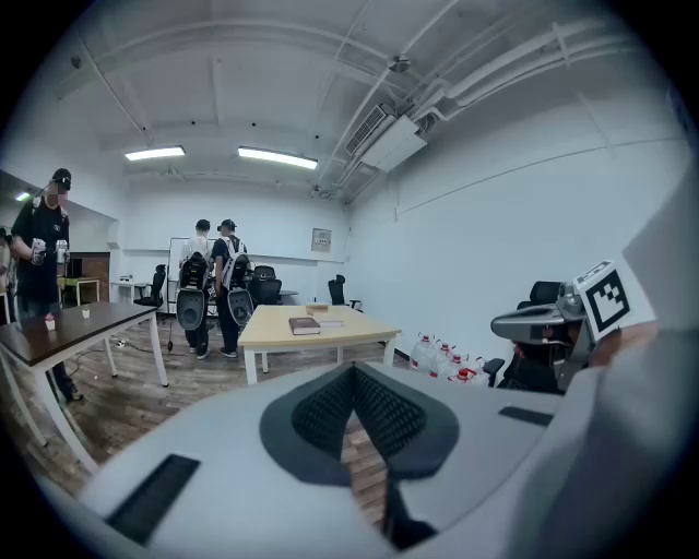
The z-distance from the camera to the red book located at (306,324) is 94 cm.
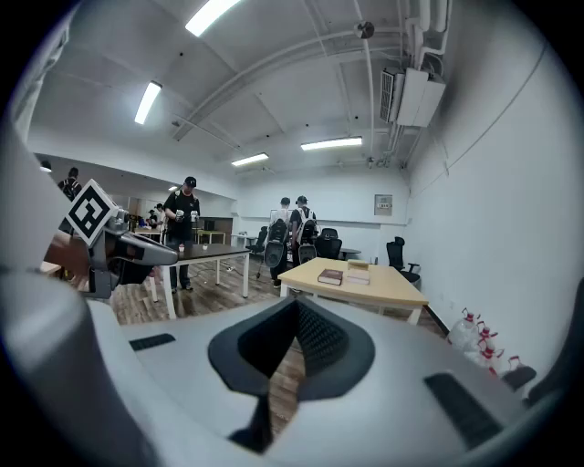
The z-distance from the camera to the pale book located at (357,273) is 104 cm.
